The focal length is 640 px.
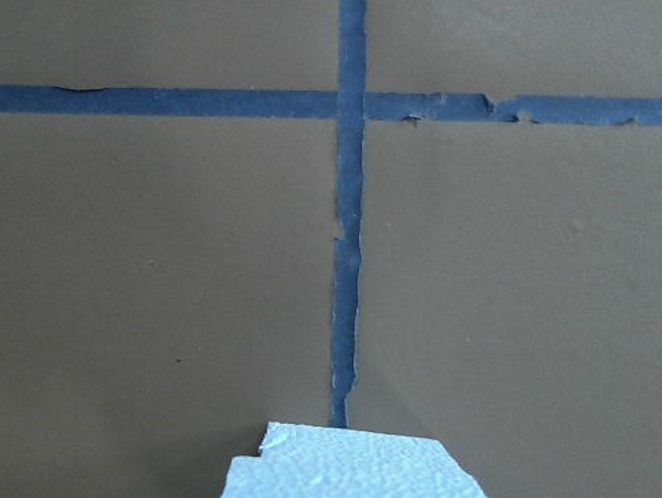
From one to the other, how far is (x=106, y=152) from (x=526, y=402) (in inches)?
6.89

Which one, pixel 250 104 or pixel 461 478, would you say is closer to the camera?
pixel 461 478

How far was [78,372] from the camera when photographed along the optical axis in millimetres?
223

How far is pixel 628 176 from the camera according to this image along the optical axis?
0.235 meters

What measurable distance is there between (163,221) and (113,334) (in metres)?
0.044

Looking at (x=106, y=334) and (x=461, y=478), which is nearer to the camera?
(x=461, y=478)

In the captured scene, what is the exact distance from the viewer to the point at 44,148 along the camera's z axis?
0.226m

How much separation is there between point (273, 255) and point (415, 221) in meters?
0.052

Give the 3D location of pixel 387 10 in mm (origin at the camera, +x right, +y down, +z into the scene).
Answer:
(20, -85, 234)

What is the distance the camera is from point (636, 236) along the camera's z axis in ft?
0.767

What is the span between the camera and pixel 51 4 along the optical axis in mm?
229

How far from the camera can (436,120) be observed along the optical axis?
9.16 inches

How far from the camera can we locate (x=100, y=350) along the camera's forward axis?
223 mm

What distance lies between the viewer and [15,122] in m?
0.226

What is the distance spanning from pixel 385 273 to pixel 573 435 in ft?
0.291

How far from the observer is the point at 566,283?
23.2cm

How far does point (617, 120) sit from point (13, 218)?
0.219 metres

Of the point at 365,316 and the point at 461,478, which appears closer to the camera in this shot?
the point at 461,478

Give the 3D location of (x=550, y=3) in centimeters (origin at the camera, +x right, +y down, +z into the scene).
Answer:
(7.8, -8.8, 23.7)

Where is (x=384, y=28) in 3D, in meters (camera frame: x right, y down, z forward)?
(0.019, -0.079, 0.234)

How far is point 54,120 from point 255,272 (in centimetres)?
9.1
